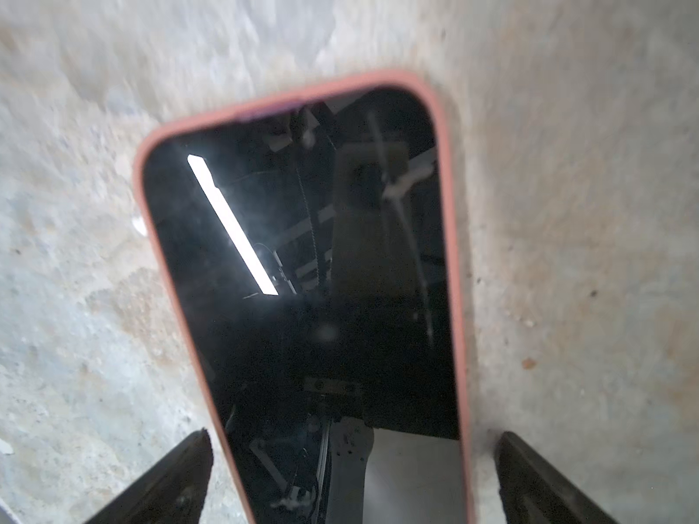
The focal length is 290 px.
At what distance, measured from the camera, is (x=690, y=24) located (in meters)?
0.068

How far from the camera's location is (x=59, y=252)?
0.089m

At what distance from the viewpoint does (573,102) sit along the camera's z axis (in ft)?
0.236

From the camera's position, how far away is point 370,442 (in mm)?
92

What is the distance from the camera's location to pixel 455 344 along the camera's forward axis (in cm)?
8.2

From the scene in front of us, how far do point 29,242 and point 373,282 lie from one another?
0.105 m

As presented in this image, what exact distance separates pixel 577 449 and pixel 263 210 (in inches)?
4.66

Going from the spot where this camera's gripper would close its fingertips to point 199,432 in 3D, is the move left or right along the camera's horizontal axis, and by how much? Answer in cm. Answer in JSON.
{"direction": "left", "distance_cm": 4.8}

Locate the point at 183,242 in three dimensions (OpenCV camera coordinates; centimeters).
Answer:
(-4.6, -0.5, 8.2)

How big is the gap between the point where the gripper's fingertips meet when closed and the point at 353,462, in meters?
0.008

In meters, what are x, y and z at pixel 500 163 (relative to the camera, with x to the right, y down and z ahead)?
(0.038, -0.023, 0.076)

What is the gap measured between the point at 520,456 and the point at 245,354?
0.082 metres

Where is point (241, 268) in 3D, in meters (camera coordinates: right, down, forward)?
(-0.031, 0.002, 0.083)

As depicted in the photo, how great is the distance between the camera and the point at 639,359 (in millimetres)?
83

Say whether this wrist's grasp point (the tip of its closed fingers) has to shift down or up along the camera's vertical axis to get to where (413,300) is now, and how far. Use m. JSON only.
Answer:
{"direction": "up", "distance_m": 0.046}

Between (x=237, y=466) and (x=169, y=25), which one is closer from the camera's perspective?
(x=169, y=25)

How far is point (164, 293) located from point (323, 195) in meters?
0.057

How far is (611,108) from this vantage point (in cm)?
7.2

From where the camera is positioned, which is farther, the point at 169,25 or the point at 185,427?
the point at 185,427

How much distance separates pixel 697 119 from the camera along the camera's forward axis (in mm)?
71

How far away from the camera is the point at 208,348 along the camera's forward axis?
89 mm

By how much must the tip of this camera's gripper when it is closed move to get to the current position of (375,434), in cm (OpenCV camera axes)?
(1.1, -0.5, 0.1)

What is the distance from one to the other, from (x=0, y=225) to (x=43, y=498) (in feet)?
0.349

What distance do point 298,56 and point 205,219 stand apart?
45 millimetres
